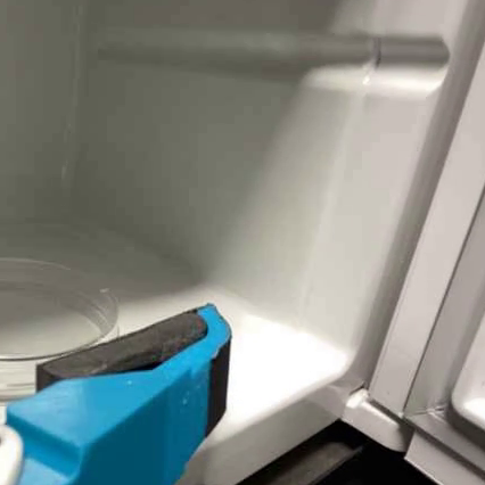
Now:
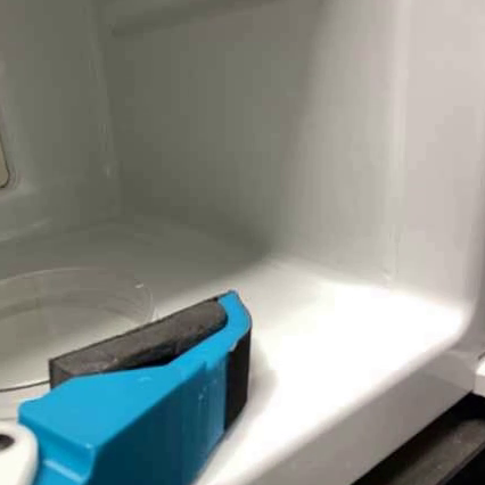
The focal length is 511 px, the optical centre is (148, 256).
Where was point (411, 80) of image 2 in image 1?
[345, 173]
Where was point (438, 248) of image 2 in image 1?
[338, 304]
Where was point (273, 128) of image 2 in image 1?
[229, 180]
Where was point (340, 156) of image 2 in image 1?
[279, 216]
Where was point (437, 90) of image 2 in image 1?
[362, 186]
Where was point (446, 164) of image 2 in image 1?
[357, 242]
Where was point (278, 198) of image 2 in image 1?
[220, 238]
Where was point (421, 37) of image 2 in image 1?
[359, 144]
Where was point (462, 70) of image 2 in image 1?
[383, 176]
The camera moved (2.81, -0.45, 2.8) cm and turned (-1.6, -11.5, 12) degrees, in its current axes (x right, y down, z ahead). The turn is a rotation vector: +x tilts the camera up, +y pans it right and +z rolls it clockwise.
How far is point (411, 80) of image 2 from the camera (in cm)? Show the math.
Match in image 1: (345, 173)
Lens distortion: small
With the camera's turn undone = (345, 173) rotated by (1.6, 11.5, -12) degrees = (449, 94)
Disparity in x = 449 - 411 = 38 px
Pixels from centre = 449 - 148 = 301 px
Depth = (focal length * move right - pixels from centre * move ahead) / disparity = (511 * 2.81 - 301 * 2.8) / 38 = (1435.91 - 842.8) / 38 = 593.11 / 38 = 15.6 cm
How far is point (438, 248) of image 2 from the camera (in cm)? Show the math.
Match in image 1: (338, 304)
Lens distortion: small
With the camera's turn undone = (338, 304) rotated by (1.6, 11.5, -12) degrees = (470, 238)
Disparity in x = 470 - 438 = 32 px
Pixels from centre = 470 - 148 = 322 px
Depth = (focal length * move right - pixels from centre * move ahead) / disparity = (511 * 2.81 - 322 * 2.8) / 32 = (1435.91 - 901.6) / 32 = 534.31 / 32 = 16.7 cm
